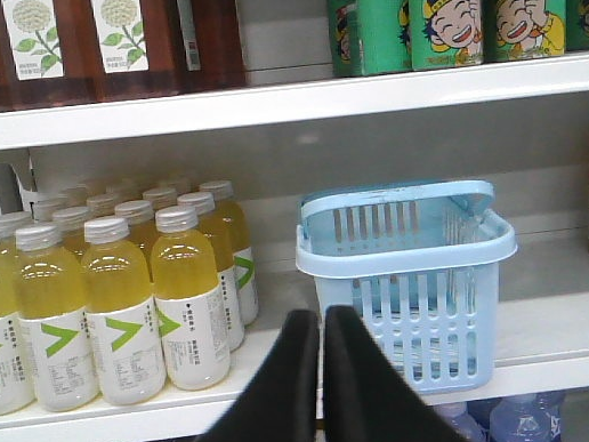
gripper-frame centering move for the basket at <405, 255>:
0.078 metres right; 0.140 metres down.
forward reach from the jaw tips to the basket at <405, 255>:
0.319 metres.
